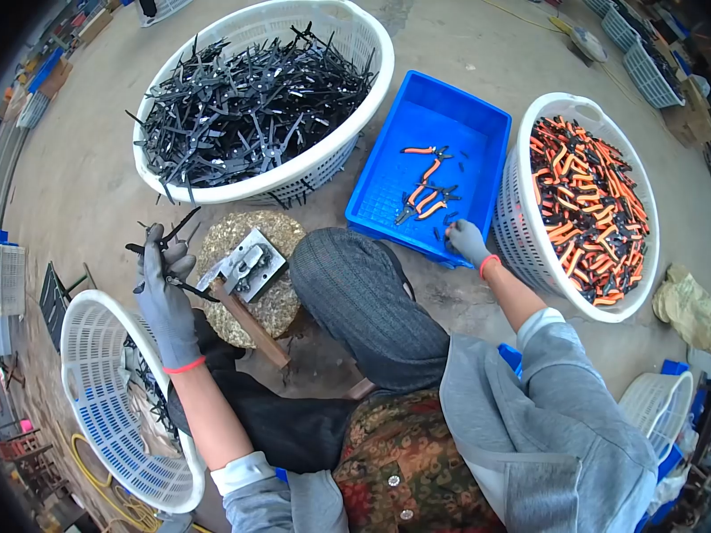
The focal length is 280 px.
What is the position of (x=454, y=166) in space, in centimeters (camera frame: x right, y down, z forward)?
(30.8, -31.8, 78.4)

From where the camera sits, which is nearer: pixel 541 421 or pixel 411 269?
pixel 541 421

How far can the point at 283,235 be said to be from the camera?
1.494ft

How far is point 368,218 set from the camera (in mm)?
766

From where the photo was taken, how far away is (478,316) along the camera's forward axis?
0.764 m

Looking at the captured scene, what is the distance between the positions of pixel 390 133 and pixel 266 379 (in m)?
0.845

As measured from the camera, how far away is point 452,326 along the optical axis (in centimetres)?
76.1

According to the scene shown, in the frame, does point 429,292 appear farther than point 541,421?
Yes

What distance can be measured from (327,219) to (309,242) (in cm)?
45.9

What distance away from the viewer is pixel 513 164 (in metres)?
0.592

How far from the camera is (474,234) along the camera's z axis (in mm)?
536

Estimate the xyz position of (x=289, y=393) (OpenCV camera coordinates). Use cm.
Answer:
(-21.1, 39.3, 77.3)

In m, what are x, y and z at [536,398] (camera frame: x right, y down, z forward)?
(0.194, 0.142, 0.221)

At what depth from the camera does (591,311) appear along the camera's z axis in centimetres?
46.4

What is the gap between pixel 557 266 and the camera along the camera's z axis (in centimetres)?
45.2

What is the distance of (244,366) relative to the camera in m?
0.741

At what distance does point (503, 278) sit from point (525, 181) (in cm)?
21.9

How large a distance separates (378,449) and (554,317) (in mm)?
307

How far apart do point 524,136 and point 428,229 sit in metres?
0.390

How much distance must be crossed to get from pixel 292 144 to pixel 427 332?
1.504ft
